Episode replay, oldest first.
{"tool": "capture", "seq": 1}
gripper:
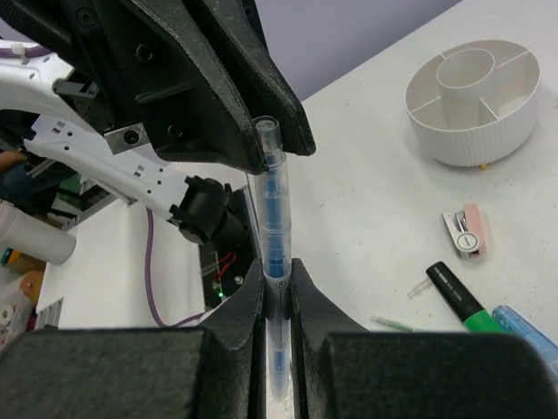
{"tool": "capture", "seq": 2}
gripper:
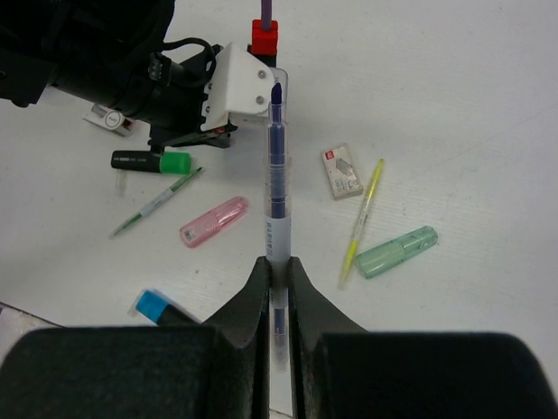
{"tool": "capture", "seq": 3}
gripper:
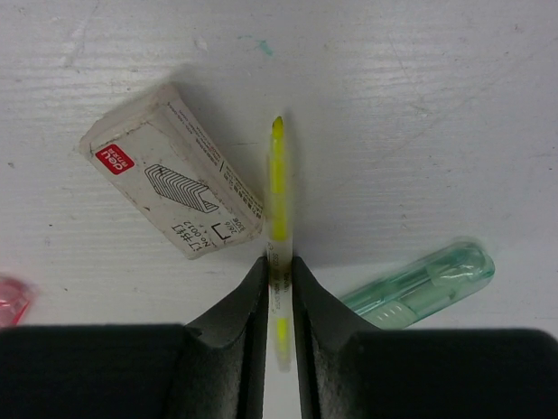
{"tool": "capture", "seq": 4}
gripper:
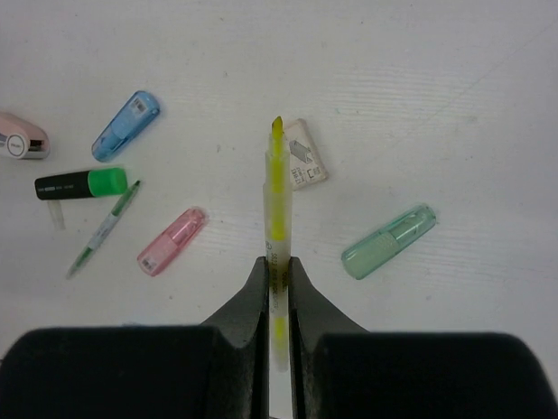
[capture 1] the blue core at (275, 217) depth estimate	11.2 centimetres
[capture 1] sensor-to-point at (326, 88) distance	70.5 centimetres
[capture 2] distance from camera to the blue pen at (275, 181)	11.7 centimetres
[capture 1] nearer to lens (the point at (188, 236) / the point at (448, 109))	the point at (448, 109)
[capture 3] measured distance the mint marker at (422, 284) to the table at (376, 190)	4.8 centimetres
